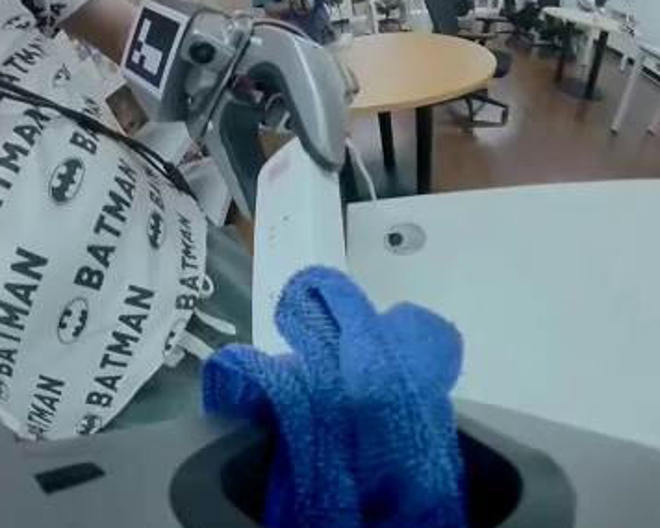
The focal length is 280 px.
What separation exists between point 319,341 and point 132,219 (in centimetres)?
23.8

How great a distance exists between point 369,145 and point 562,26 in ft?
10.429

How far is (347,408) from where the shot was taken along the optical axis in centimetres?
6.7

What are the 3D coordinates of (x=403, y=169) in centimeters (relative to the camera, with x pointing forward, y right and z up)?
(168.8, 46.3, 61.1)

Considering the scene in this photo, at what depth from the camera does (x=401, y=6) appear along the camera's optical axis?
3.196 metres

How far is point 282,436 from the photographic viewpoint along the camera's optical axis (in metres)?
0.072

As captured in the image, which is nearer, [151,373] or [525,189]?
[151,373]

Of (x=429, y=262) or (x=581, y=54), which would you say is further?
(x=581, y=54)

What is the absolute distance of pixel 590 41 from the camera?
191.7 centimetres

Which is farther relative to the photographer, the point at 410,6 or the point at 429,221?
the point at 410,6

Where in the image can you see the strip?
(299, 217)

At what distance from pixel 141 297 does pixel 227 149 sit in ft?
0.488

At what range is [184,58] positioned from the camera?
0.509 feet

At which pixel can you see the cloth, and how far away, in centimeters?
(353,469), 6.5 centimeters

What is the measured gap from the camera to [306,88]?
0.147 metres

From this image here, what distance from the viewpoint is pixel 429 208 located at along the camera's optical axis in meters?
0.440

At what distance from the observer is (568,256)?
325mm

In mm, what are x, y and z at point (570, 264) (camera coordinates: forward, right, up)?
(318, 347, -4)

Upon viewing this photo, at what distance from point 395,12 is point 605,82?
3240 millimetres
